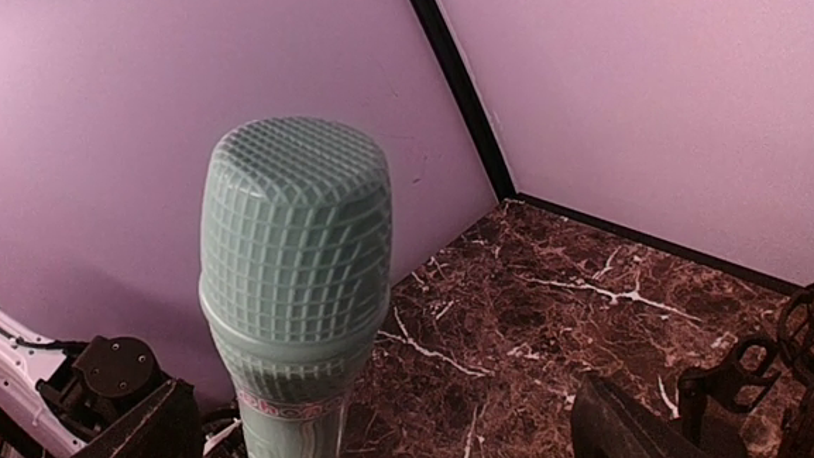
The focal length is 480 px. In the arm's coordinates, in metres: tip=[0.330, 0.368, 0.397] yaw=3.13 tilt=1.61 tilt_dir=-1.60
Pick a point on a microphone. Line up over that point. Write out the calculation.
Microphone: pixel (296, 213)
Going straight down, the gripper lands: below the picture
Gap right in the picture ≈ 0.011 m
Gap up in the picture ≈ -0.012 m, after correcting for the viewing angle (in raw pixels, the point is above the landing spot)
Picture right, in the arm's axes = (cos(yaw), sin(yaw)) = (cos(3.13), sin(3.13)) = (-1.000, 0.012)
Picture up, in the arm's axes = (-sin(yaw), cos(yaw)) = (-0.012, -1.000)
Move = gap right * picture right + gap up * picture up = 0.011 * (-1.000, 0.012) + (-0.012) * (-0.012, -1.000) = (-0.011, 0.012) m
New position = tip + move = (0.330, 0.368) + (-0.011, 0.012) = (0.319, 0.380) m
Length of the move = sqrt((-0.011)^2 + 0.012^2) = 0.016 m
Lined up before the move (within 0.02 m)? 0.016 < 0.02, so yes
